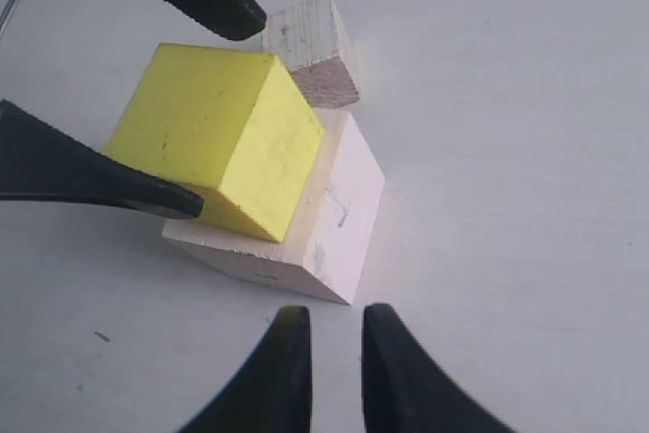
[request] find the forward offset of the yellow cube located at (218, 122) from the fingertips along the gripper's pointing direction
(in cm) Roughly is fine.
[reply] Around 11 centimetres to go.
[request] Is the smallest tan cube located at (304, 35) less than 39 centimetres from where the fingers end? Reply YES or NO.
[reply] YES
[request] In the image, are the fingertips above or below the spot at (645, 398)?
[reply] The fingertips appear above the spot at (645, 398) in the image.
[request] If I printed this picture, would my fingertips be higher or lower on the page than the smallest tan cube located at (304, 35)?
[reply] The fingertips are lower in the picture.
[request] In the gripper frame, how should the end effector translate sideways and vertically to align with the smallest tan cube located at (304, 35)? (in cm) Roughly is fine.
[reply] It's 1 centimetre left and 5 centimetres up in the gripper's frame.
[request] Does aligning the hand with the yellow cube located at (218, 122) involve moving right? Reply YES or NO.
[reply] NO
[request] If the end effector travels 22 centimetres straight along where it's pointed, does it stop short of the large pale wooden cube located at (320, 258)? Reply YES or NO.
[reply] NO
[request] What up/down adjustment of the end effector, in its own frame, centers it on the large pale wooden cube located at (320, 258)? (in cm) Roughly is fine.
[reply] Move 5 centimetres down.
